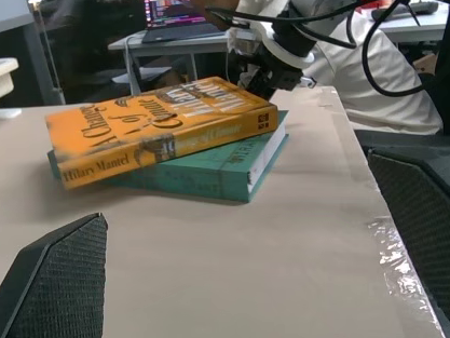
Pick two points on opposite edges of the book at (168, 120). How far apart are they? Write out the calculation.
Real span ≈ 22.4 cm
Edges: (54, 153), (254, 96)
Span in the image = √((254 - 54)² + (153 - 96)²) = 208 px
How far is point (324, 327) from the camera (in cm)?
26.8
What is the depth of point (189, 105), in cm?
48.2
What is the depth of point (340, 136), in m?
0.56
